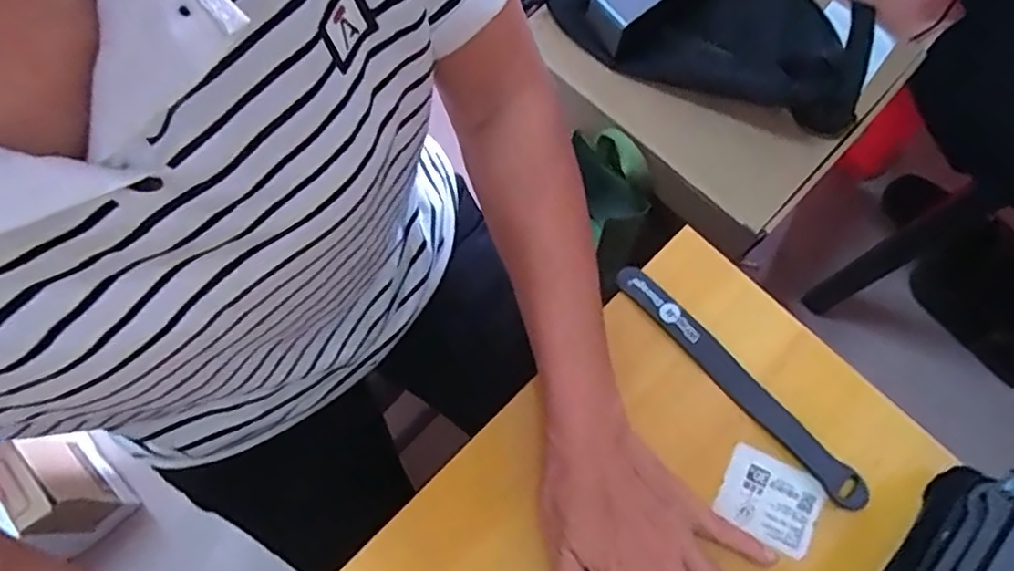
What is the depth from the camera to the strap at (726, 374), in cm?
42.4
